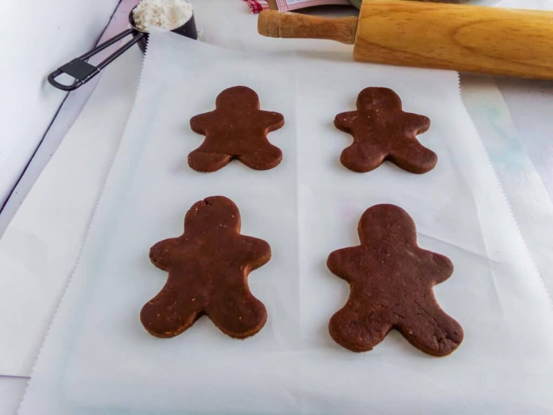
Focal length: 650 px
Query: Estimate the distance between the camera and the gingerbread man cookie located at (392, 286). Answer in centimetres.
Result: Roughly 38.4 centimeters.
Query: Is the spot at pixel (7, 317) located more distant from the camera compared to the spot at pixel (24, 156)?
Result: no
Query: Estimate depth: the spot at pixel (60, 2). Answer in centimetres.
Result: The spot at pixel (60, 2) sits about 48.8 centimeters away.
